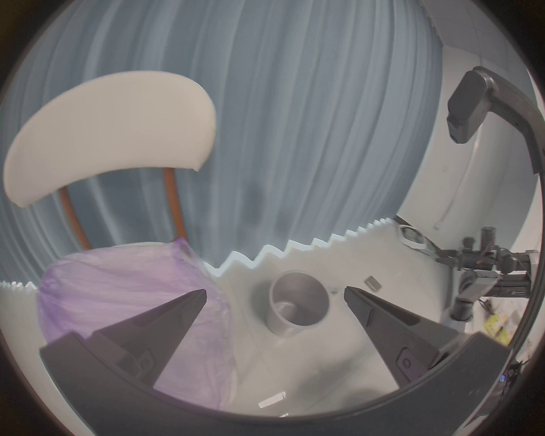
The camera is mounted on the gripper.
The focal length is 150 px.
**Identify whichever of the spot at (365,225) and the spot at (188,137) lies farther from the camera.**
The spot at (365,225).

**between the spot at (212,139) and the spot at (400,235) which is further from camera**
The spot at (400,235).

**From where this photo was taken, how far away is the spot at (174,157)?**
21.0 centimeters.

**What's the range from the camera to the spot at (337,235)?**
121.0 centimeters.

